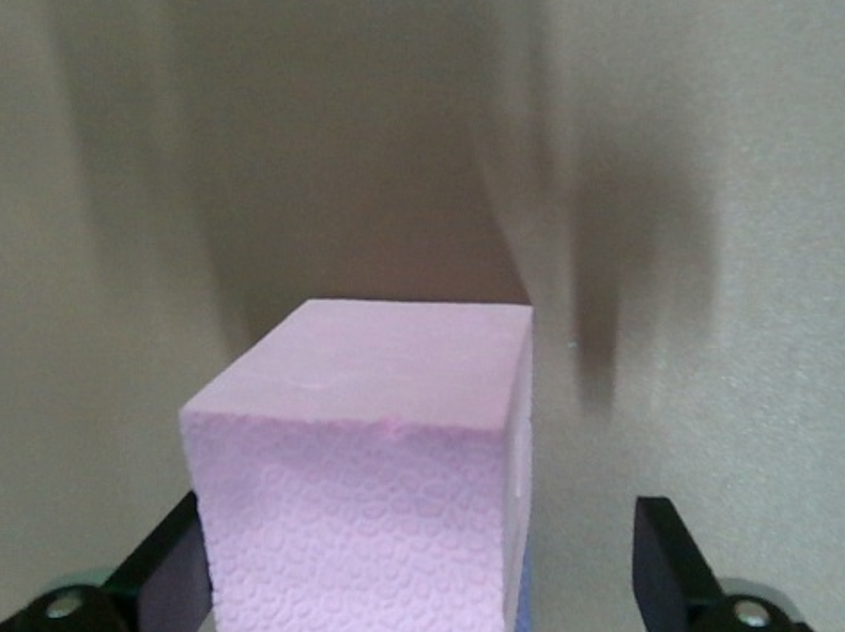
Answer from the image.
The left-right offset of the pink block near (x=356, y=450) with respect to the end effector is 1.0 centimetres to the left.
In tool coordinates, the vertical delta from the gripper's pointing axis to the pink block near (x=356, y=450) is 3.5 centimetres up.
